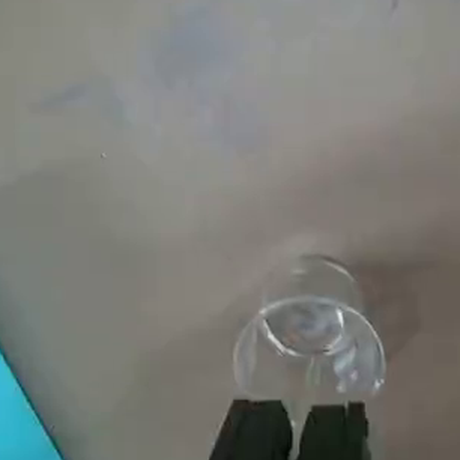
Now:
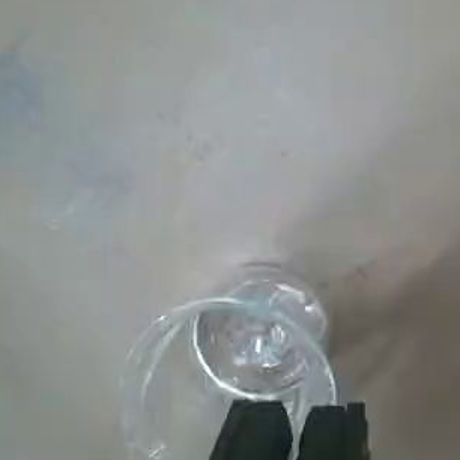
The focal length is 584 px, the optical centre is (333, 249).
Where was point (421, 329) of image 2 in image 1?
[429, 328]
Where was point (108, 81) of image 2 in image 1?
[271, 65]
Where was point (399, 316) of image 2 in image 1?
[417, 313]
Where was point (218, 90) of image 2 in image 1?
[351, 103]
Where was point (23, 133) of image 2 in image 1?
[190, 79]
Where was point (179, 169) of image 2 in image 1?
[300, 150]
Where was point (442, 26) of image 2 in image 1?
out of view
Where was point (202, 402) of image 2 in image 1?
[250, 326]
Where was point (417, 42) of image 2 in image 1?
out of view
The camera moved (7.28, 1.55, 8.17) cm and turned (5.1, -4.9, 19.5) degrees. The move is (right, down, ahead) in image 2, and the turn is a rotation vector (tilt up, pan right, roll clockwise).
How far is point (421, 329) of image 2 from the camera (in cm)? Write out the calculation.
Match in image 1: (429, 328)
Lens distortion: small
With the camera's turn undone = (429, 328) rotated by (-5.1, 4.9, -19.5) degrees = (513, 336)
Parallax in x = 513 - 421 = 92 px
Pixels from centre = 513 - 333 = 180 px
Depth = (focal length * move right - pixels from centre * move ahead) / parallax = (584 * 7.28 - 180 * 8.17) / 92 = (4251.52 - 1470.6) / 92 = 2780.92 / 92 = 30.2 cm
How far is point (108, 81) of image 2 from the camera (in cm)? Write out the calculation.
Match in image 1: (271, 65)
Lens distortion: small
With the camera's turn undone = (271, 65) rotated by (-5.1, 4.9, -19.5) degrees = (274, 143)
Parallax in x = 274 - 108 = 166 px
Pixels from centre = 274 - 333 = -59 px
Depth = (focal length * move right - pixels from centre * move ahead) / parallax = (584 * 7.28 - (-59) * 8.17) / 166 = (4251.52 - (-482.03)) / 166 = 4733.55 / 166 = 28.5 cm
